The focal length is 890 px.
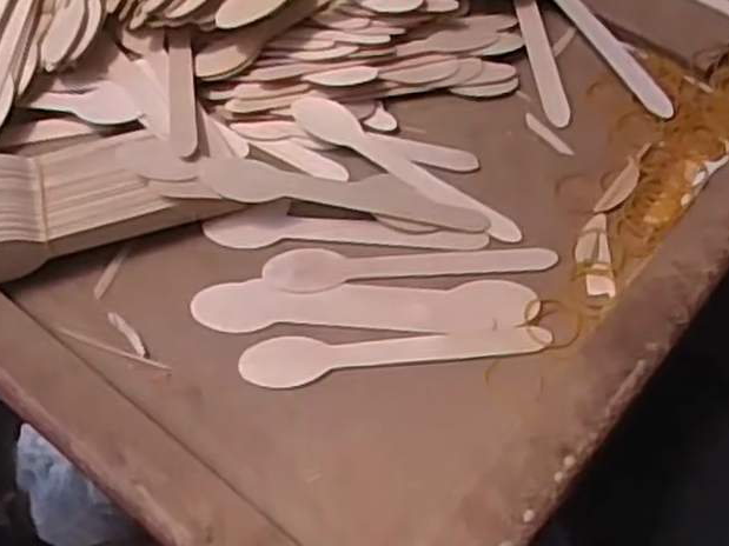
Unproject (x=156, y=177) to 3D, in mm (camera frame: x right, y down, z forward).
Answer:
(-113, -52, 487)

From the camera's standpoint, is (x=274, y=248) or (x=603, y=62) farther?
(x=603, y=62)

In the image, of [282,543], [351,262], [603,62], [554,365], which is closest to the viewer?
[282,543]

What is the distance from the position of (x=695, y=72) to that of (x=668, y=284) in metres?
0.164

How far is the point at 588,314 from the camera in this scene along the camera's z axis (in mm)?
455

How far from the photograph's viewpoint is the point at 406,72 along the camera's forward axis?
0.544 m

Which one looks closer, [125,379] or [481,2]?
[125,379]

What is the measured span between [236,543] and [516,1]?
378mm

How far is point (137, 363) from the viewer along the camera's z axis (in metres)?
0.457

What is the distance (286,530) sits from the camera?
1.313ft

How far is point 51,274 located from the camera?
19.26 inches

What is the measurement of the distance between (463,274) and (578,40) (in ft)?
0.624

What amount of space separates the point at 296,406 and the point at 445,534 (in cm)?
10.1

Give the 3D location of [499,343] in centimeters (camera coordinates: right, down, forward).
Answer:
(6.9, 3.6, 45.0)

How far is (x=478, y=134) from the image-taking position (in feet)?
1.745

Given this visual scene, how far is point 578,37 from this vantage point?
1.839ft

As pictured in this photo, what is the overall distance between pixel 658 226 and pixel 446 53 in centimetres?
17.3

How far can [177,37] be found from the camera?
21.82 inches

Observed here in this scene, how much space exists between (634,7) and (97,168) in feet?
1.138

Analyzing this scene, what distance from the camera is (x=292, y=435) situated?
43.3cm

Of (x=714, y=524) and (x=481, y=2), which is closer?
(x=714, y=524)

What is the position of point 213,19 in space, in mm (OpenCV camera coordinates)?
(-90, -151, 534)

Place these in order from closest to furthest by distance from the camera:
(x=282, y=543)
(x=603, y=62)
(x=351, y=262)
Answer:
(x=282, y=543) → (x=351, y=262) → (x=603, y=62)
